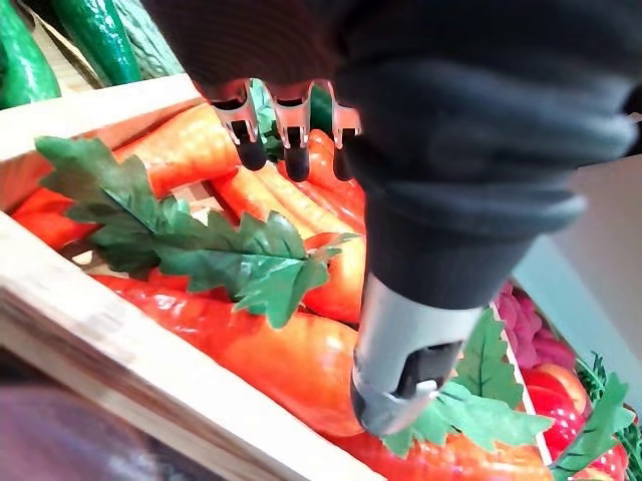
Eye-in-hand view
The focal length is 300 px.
If I'm looking through this camera, how far away is the carrots at (262, 351)? Round it.
11 cm
How far off is the carrots at (262, 351) from the spot at pixel (77, 376)? Round it.
5 cm
From where this photo was taken, how far away is the spot at pixel (393, 208)? Round it.
5 cm
